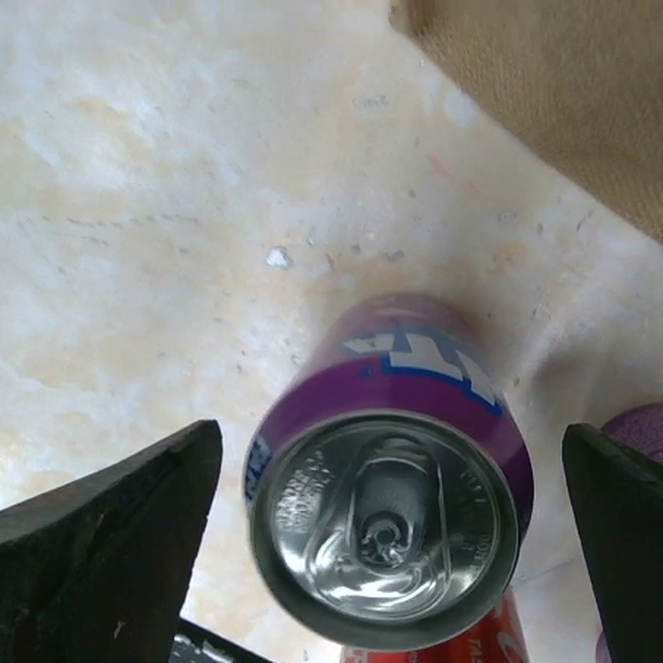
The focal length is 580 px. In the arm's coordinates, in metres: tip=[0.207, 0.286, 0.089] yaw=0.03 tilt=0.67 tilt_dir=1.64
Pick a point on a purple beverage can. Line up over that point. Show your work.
Purple beverage can: pixel (387, 498)
Where the gripper would land: (393, 433)
Offset right in the picture ≈ 0.001 m
Offset up in the picture ≈ 0.001 m
Picture right, in the arm's axes = (cos(yaw), sin(yaw)) = (cos(0.03), sin(0.03)) = (1.000, 0.030)
Picture up, in the arm's axes = (-sin(yaw), cos(yaw)) = (-0.030, 1.000)
Move = offset right * picture right + offset up * picture up = 0.001 * (1.000, 0.030) + 0.001 * (-0.030, 1.000) = (0.001, 0.001) m
Target = tip + move = (0.207, 0.286) + (0.001, 0.001) = (0.208, 0.287) m
Length of the move = sqrt(0.001^2 + 0.001^2) = 0.001 m
Already lined up (within 0.02 m)? 0.001 < 0.02, so yes
